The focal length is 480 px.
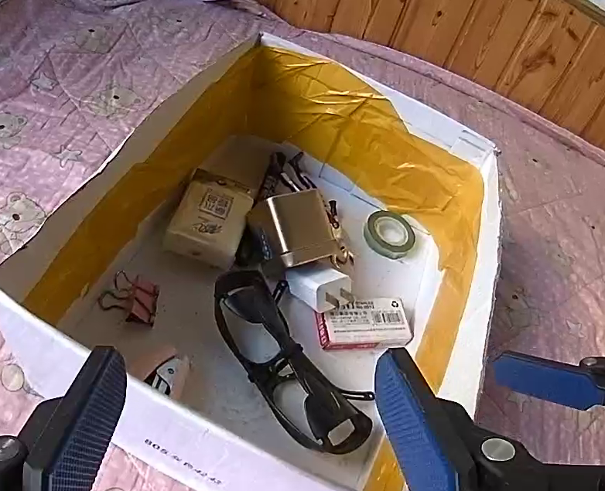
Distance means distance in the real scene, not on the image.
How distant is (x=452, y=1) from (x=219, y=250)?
0.52 meters

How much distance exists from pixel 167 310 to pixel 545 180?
0.53 metres

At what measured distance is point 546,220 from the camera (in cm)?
54.0

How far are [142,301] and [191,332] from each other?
4.0 centimetres

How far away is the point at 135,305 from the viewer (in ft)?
1.00

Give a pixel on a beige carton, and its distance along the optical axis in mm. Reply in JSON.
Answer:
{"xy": [210, 221], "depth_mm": 351}

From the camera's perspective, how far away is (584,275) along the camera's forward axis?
1.630 ft

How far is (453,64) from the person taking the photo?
0.67m

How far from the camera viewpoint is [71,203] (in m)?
0.22

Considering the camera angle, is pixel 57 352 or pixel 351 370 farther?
pixel 351 370

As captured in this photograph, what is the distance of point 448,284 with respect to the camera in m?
0.34

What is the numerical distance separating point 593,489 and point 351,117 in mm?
366

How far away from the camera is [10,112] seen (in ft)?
1.30

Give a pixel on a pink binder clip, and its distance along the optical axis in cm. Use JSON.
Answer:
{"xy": [135, 300], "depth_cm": 30.5}

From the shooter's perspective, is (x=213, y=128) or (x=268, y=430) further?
(x=213, y=128)

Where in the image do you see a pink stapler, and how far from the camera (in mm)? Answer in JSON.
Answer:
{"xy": [165, 372], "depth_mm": 294}

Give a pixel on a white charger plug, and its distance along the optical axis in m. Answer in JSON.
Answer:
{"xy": [320, 288], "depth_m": 0.330}

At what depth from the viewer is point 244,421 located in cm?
29.1

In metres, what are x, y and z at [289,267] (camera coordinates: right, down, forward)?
(-0.009, 0.016, 0.334)

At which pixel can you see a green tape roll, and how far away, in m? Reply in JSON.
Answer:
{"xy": [391, 233], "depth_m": 0.428}

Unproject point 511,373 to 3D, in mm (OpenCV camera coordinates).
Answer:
(84, 51, 172)

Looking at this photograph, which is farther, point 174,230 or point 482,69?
point 482,69

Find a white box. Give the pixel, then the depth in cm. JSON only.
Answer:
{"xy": [235, 468], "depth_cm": 18.9}
